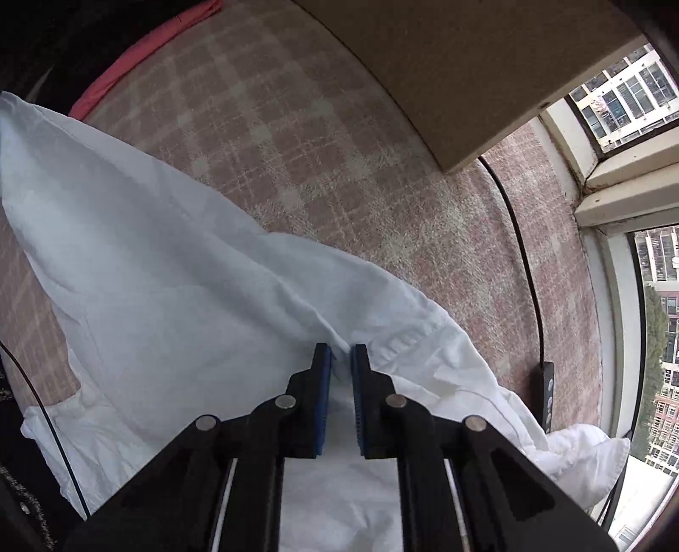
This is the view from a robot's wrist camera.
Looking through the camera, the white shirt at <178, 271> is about 11.4 centimetres away.
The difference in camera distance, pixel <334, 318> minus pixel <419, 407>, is 4.3 centimetres.
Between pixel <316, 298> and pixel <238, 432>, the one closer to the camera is pixel <238, 432>.
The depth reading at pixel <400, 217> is 11.6 centimetres.
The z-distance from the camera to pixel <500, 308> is 11.8 centimetres.
